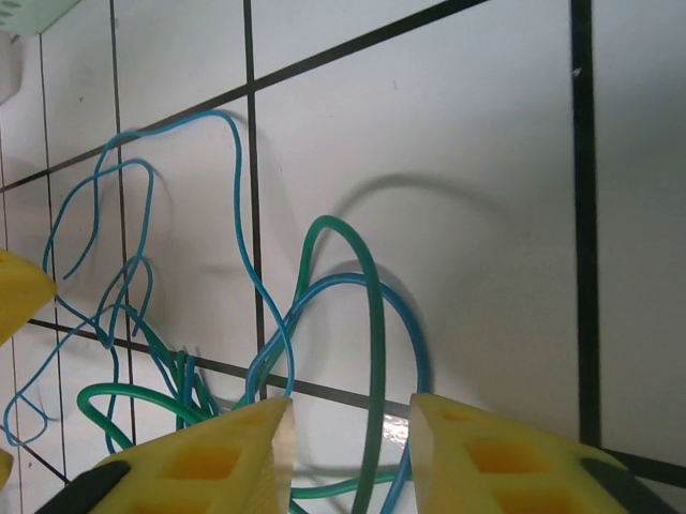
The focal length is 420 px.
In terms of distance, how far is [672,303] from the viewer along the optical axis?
0.08m

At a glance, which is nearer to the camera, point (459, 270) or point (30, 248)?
point (459, 270)

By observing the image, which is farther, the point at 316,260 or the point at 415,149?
the point at 316,260

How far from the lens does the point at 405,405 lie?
11.1cm

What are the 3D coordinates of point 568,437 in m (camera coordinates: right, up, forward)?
(0.047, -0.037, 0.087)

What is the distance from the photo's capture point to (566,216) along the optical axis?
0.09 metres

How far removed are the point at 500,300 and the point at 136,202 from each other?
0.17 metres

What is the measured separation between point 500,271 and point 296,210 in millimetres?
66

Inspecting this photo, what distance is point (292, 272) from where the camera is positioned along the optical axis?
13.5cm

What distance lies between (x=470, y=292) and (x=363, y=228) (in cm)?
3.4

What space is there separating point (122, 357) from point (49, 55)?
0.19m

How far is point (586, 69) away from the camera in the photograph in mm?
83

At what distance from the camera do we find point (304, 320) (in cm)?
13.3

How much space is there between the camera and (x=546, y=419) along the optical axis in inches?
3.55

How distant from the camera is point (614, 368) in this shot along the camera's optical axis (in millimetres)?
82

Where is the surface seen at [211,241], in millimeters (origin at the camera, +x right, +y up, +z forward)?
(-50, 8, 161)

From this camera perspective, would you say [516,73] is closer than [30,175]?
Yes

